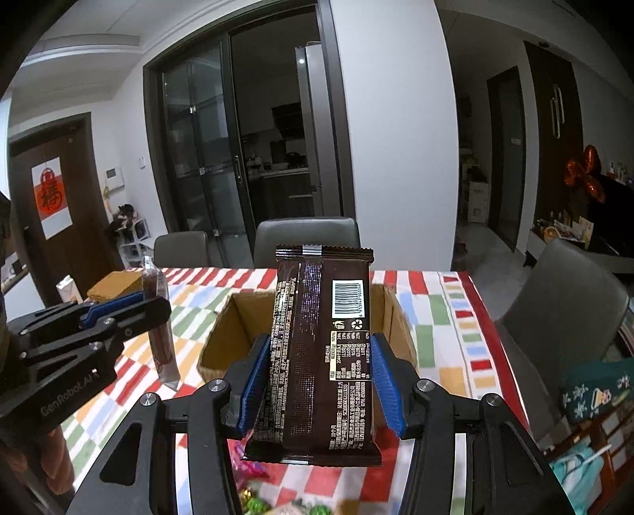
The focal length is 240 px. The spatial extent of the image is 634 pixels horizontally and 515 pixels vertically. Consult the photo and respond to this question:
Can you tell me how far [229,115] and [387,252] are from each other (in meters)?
1.369

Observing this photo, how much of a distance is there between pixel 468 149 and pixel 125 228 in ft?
14.329

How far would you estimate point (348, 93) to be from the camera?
1.021 meters

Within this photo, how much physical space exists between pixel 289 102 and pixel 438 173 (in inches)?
107.85

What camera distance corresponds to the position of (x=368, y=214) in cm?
134.5

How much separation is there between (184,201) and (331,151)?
126.7 centimetres

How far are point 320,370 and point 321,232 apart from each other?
71.3 cm

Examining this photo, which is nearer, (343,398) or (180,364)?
(343,398)

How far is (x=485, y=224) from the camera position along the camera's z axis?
2.862m

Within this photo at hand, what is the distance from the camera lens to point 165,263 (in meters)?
0.902

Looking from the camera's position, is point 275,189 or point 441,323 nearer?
point 441,323

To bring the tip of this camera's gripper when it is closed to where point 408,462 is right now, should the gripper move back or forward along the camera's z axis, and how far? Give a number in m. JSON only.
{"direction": "forward", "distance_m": 0.101}

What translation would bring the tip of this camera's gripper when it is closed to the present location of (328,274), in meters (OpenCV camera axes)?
(0.003, -0.036, 0.008)

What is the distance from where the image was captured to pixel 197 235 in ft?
2.811

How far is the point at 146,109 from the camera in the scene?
124.9cm

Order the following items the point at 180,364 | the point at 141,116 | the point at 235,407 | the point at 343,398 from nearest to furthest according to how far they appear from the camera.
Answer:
the point at 235,407, the point at 343,398, the point at 180,364, the point at 141,116

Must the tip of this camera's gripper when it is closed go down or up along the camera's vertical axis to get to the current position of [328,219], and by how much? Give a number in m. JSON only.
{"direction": "up", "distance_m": 0.214}

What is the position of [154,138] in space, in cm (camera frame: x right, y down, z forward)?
(-132.5, -108.1, 139.6)

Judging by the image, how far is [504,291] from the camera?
1.576 metres

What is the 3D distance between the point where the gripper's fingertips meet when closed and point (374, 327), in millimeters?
255

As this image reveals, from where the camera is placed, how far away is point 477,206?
278.3 cm

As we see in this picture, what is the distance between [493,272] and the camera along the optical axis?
184.5cm

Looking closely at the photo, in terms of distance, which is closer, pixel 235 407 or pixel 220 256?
pixel 235 407

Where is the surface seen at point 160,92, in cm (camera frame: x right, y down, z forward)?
(-129.2, -146.1, 123.9)

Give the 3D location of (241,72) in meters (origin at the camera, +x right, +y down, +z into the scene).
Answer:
(-1.176, -2.977, 2.563)

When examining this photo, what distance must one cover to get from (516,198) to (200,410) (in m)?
3.173

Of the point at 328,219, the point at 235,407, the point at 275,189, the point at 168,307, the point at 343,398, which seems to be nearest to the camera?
the point at 235,407
